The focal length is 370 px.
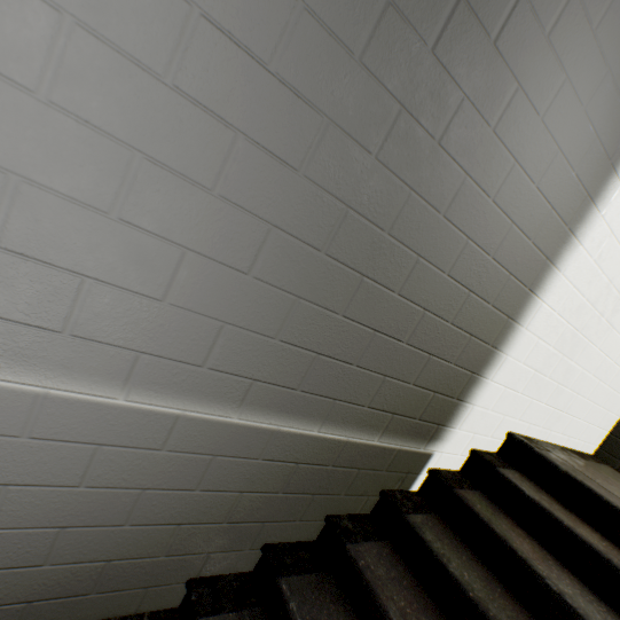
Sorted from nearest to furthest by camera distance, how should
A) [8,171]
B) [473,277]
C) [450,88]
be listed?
[8,171] < [450,88] < [473,277]

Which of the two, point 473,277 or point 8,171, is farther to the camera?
point 473,277

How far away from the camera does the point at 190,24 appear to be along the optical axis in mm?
832

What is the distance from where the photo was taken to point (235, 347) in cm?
120

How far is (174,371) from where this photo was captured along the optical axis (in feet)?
3.68

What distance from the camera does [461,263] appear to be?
5.19 ft

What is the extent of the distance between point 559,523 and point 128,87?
2.51m

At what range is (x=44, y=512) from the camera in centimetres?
108

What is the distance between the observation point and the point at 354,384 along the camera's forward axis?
1.55 m

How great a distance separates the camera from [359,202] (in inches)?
48.1

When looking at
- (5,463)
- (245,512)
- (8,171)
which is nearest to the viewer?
(8,171)

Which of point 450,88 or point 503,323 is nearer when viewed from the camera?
point 450,88

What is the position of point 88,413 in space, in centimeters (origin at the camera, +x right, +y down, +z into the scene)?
(-65, 30, 104)

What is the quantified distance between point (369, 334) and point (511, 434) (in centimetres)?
161

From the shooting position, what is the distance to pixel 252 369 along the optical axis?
1.26 metres

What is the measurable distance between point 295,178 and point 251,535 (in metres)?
1.51

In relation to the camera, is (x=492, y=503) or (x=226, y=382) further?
(x=492, y=503)

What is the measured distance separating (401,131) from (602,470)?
3.15m

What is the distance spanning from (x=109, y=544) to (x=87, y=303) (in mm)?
926

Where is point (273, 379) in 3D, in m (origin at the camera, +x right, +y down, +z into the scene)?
(-0.14, 0.26, 1.33)

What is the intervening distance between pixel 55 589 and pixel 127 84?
5.27ft

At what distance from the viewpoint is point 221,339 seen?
1160 millimetres

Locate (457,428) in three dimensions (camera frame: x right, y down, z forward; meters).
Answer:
(0.84, 0.68, 2.12)
